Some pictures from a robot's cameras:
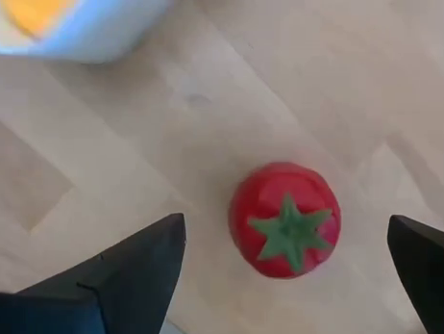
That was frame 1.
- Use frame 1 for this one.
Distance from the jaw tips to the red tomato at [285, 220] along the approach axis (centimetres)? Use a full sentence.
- Along the tool axis, the red tomato at [285, 220] sits beyond the tool tip by 4.8 centimeters.
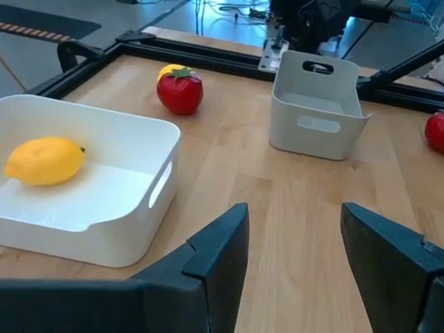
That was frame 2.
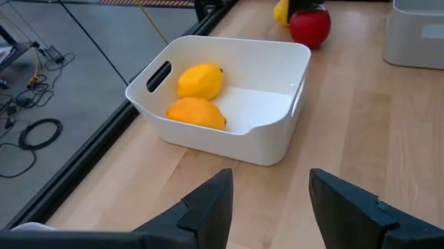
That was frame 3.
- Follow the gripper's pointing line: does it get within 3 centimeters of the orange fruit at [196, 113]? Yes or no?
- No
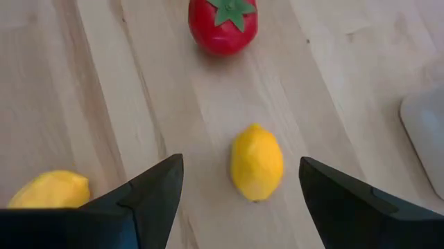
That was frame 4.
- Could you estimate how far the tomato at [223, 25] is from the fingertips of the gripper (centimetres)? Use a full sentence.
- Distance from the claw tips to the tomato at [223, 25] is estimated at 13.5 centimeters.
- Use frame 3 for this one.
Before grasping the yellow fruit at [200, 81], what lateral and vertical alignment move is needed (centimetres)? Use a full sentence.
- Before approaching the yellow fruit at [200, 81], the arm must first move 7.6 centimeters left and 1.6 centimeters up.
